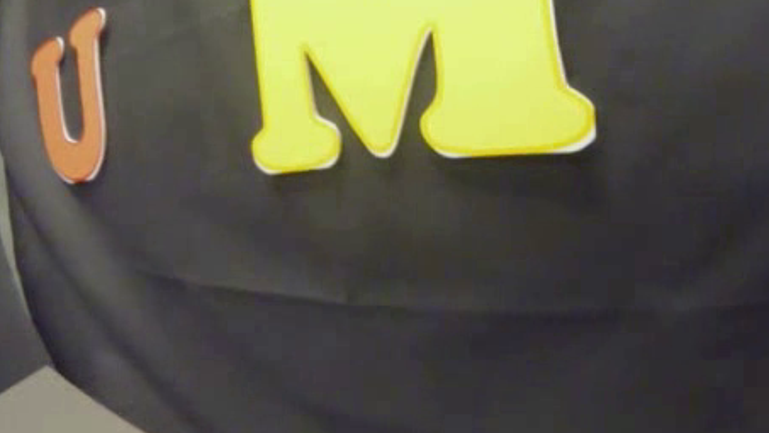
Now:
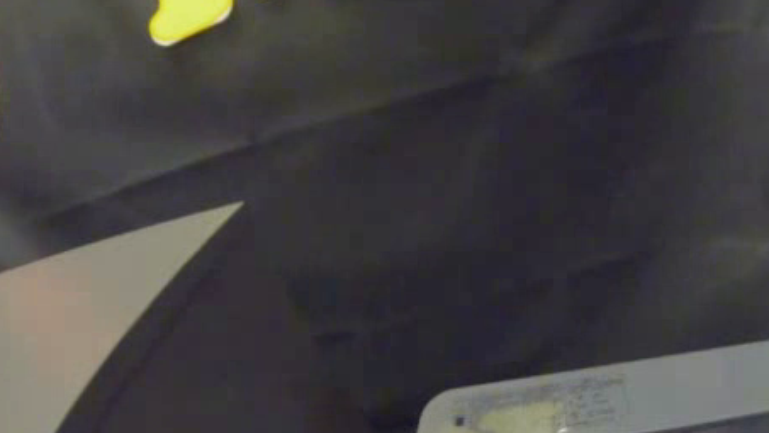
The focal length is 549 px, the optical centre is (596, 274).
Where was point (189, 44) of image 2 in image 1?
[292, 180]
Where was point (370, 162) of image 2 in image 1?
[475, 359]
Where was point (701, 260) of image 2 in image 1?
out of view
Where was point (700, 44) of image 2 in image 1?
out of view
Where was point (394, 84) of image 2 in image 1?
[514, 291]
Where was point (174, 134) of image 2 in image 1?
[270, 265]
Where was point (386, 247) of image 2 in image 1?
out of view
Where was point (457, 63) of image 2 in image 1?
[590, 285]
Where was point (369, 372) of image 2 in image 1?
out of view
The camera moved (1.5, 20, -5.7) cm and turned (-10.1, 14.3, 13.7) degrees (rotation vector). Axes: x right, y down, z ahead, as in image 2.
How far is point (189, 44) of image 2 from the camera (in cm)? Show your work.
Match in image 1: (292, 180)
Lens distortion: too large to triangulate
Depth: about 42.4 cm
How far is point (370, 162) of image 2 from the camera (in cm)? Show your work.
Match in image 1: (475, 359)
Lens distortion: too large to triangulate
Depth: about 58.2 cm
